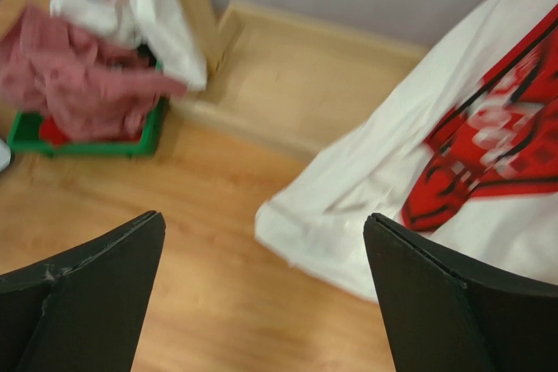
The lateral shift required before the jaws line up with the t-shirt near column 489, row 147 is 23.8cm right.
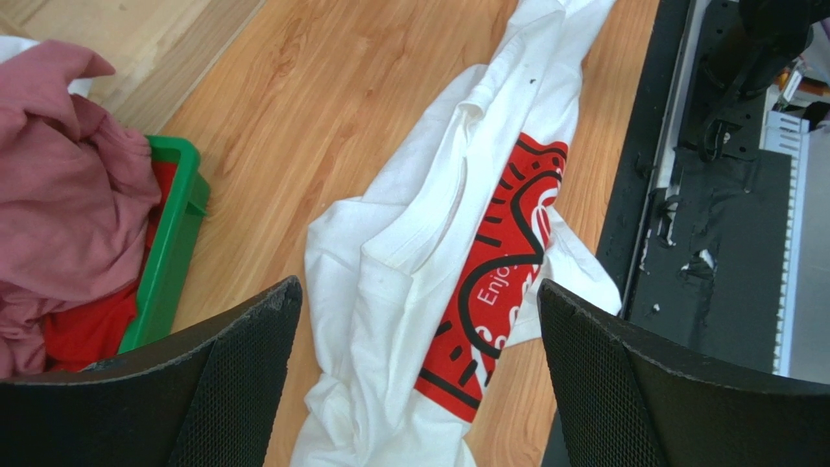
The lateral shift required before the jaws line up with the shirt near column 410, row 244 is 0.8cm left.
